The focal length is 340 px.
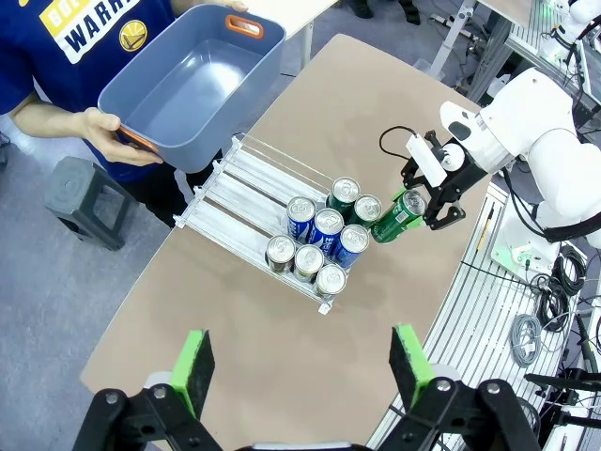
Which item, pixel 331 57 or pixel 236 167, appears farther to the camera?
pixel 331 57

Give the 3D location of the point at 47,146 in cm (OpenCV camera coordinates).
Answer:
(-174.2, -62.9, 173.6)

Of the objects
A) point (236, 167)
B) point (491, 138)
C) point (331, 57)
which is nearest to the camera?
point (491, 138)

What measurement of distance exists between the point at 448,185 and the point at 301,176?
374mm

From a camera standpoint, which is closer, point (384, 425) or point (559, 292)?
point (384, 425)

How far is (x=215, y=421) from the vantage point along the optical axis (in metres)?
0.599

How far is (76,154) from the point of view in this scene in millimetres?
1732

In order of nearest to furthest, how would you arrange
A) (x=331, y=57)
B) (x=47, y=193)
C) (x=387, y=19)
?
(x=331, y=57), (x=47, y=193), (x=387, y=19)

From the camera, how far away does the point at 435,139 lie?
0.444m

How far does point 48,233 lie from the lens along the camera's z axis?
1.588 m

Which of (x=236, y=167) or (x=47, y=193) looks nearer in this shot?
(x=236, y=167)

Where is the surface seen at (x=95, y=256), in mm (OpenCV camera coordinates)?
(-1142, 92, 1581)

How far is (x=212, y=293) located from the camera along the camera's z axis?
2.200 ft

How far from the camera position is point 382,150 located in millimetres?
782

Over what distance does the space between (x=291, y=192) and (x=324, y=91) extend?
0.309m

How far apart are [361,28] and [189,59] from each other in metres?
2.015

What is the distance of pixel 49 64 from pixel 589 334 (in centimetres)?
134.9

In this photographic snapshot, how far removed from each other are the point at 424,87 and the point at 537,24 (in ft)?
3.053

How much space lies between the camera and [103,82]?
0.502 meters

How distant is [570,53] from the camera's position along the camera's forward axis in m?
0.909

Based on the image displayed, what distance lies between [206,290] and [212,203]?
0.197 meters

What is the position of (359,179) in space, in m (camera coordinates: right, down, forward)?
(0.119, -0.137, 0.757)

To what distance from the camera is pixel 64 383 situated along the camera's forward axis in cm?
136.9
